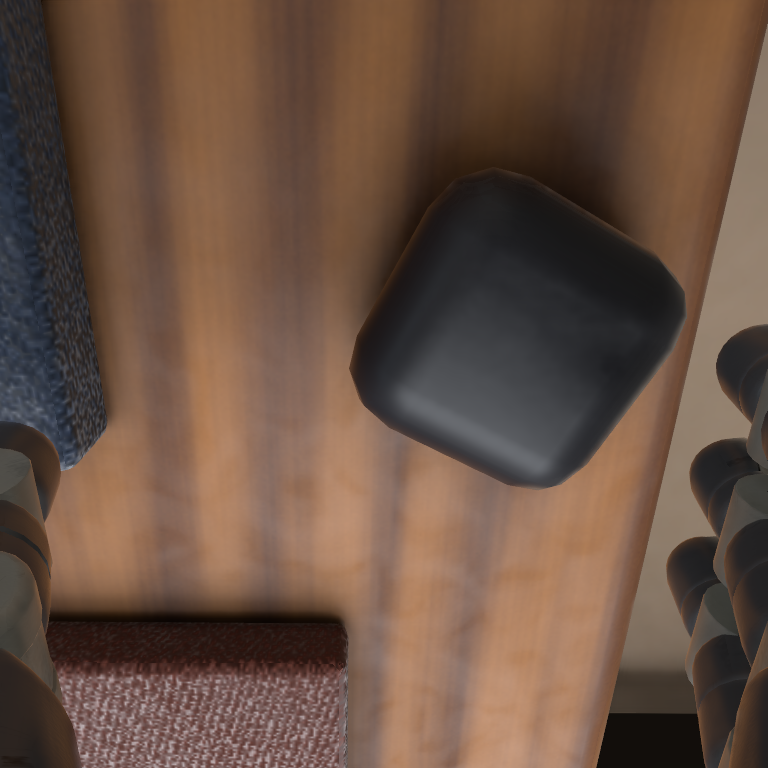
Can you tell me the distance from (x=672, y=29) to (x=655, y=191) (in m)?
0.047

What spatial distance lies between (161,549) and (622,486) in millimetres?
191

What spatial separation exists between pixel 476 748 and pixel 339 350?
218mm

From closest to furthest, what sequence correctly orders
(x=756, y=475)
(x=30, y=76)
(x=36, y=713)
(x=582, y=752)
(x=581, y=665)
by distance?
(x=36, y=713) → (x=756, y=475) → (x=30, y=76) → (x=581, y=665) → (x=582, y=752)

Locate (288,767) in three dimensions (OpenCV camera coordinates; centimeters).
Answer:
(-4.1, 16.7, 26.9)

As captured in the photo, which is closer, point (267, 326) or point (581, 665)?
point (267, 326)

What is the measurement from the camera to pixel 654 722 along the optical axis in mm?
1213

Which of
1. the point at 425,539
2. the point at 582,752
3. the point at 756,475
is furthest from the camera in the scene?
the point at 582,752

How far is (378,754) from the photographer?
0.307 m

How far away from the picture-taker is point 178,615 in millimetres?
271

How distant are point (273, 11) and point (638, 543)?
241 mm

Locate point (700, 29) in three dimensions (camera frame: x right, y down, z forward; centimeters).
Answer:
(9.6, -10.8, 18.9)

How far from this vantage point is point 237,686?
25.0 centimetres

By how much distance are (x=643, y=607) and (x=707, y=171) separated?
1.286m

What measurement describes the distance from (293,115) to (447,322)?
0.276ft

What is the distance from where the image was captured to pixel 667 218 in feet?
0.690

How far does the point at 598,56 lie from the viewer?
19.1 centimetres

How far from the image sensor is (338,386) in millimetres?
231

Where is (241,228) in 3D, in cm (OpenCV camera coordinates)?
(-4.8, -5.2, 20.9)

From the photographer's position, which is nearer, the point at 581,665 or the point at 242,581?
the point at 242,581

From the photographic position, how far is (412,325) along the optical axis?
7.08 inches

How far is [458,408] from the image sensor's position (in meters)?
0.186

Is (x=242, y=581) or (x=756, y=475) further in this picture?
(x=242, y=581)
